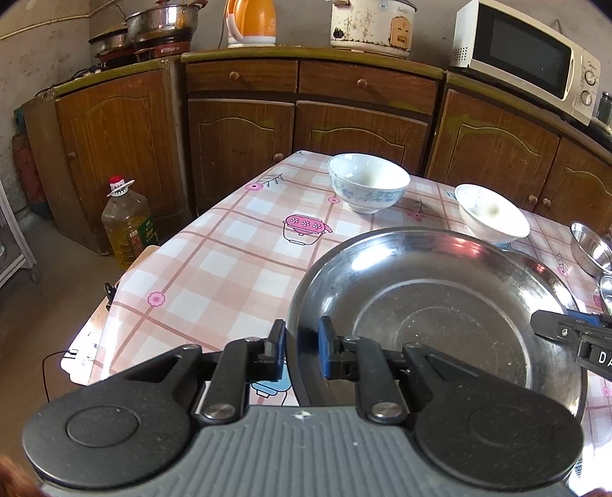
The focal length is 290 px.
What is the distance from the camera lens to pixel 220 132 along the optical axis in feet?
2.65

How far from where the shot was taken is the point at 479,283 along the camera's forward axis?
19.5 cm

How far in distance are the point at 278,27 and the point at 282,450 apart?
1.35 meters

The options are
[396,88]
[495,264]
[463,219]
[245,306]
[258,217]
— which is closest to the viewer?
[495,264]

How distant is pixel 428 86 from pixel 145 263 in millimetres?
724

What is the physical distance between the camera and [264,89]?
2.281ft

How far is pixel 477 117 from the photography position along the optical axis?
0.57 meters

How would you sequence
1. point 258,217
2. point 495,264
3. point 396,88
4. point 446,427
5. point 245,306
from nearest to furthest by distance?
1. point 446,427
2. point 495,264
3. point 245,306
4. point 258,217
5. point 396,88

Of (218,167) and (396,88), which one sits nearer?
(396,88)

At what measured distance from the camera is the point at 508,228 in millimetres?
406

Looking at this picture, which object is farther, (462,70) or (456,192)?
(462,70)

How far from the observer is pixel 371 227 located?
41.2cm

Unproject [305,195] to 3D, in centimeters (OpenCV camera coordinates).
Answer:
(0.1, -10.5, 45.9)

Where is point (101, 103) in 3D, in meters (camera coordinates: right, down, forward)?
(-0.630, -0.488, 0.614)

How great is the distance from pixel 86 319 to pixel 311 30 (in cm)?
139.9

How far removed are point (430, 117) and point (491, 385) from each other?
75.5cm

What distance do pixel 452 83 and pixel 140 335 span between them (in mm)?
792

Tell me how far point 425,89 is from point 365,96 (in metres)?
0.16

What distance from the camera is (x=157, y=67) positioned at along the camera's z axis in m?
0.64

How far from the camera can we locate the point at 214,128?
2.636ft

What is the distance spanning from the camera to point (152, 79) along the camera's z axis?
657mm

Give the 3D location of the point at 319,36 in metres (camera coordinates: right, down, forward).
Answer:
(0.062, -0.923, 0.908)

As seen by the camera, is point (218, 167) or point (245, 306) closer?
point (245, 306)
